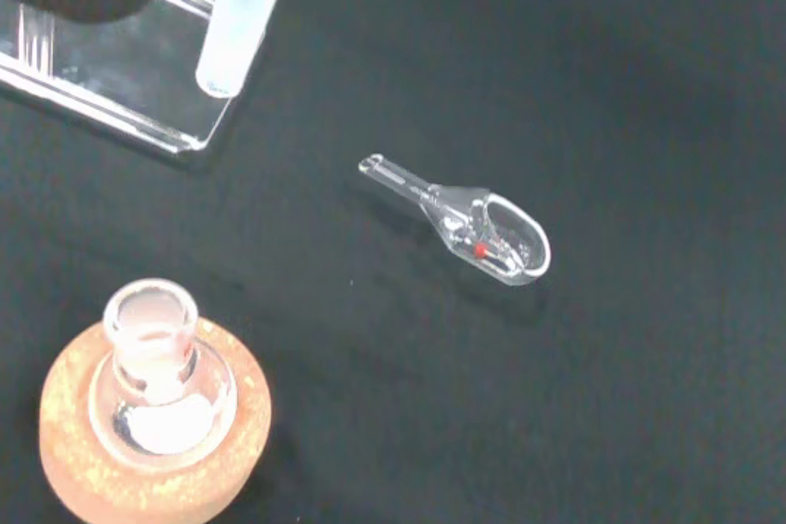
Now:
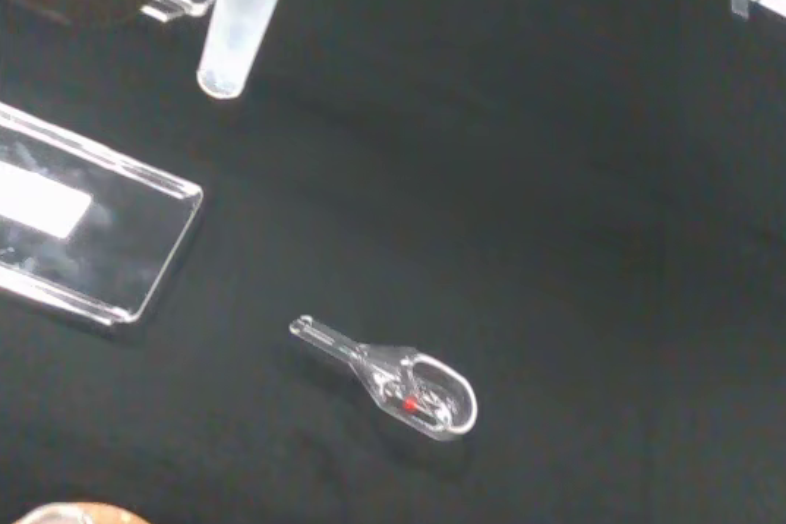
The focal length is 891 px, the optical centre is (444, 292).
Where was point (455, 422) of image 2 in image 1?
[529, 266]
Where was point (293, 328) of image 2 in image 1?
[362, 166]
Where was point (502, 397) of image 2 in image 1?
[572, 248]
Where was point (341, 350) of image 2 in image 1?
[412, 190]
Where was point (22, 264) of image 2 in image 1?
[86, 84]
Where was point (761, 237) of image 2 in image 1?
out of view
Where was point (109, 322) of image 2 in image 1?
[175, 150]
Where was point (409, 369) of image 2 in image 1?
[482, 210]
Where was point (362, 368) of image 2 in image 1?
[433, 209]
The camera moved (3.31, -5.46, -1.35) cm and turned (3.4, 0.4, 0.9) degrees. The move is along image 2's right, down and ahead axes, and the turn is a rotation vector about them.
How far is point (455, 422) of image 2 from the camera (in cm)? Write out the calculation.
Same point in image 1: (529, 266)
Lens distortion: small
Corrected for the turn = (529, 266) rotated by (-3.4, -0.4, -0.9) degrees = (523, 318)
Parallax in y = 318 − 422 = -104 px
Pixels from centre = 318 − 292 = 26 px
Depth = (focal length × move down − pixels from centre × move ahead) ÷ parallax = (891 × (-5.46) − 26 × (-1.35)) ÷ (-104) = (-4864.86 − (-35.1)) ÷ (-104) = -4829.76 ÷ (-104) = 46.4 cm
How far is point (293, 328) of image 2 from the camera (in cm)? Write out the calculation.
Same point in image 1: (362, 166)
Lens distortion: small
Corrected for the turn = (362, 166) rotated by (-3.4, -0.4, -0.9) degrees = (355, 221)
Parallax in y = 221 − 328 = -107 px
Pixels from centre = 221 − 292 = -71 px
Depth = (focal length × move down − pixels from centre × move ahead) ÷ parallax = (891 × (-5.46) − (-71) × (-1.35)) ÷ (-107) = (-4864.86 − 95.85) ÷ (-107) = -4960.71 ÷ (-107) = 46.4 cm
